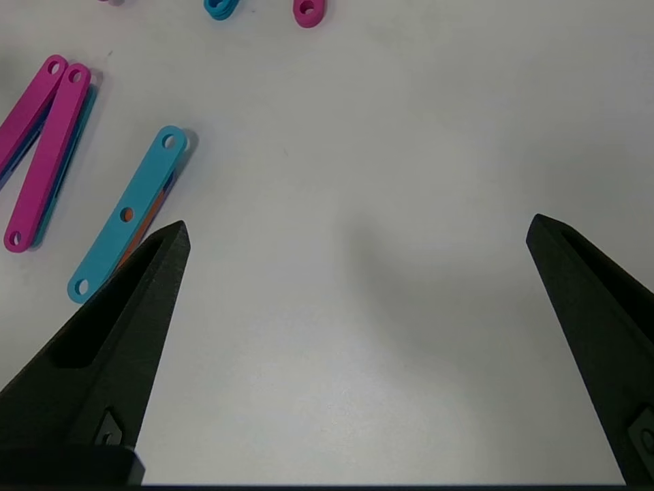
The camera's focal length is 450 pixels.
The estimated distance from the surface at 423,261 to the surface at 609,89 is 5 inches.
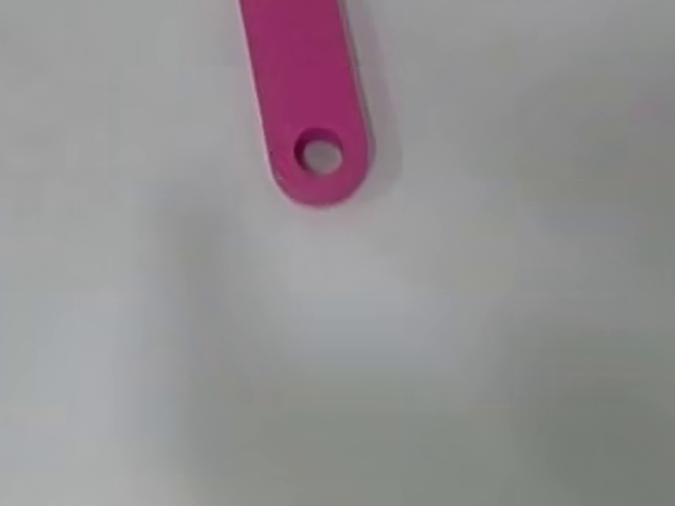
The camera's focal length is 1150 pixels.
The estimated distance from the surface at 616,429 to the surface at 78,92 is 5 inches.
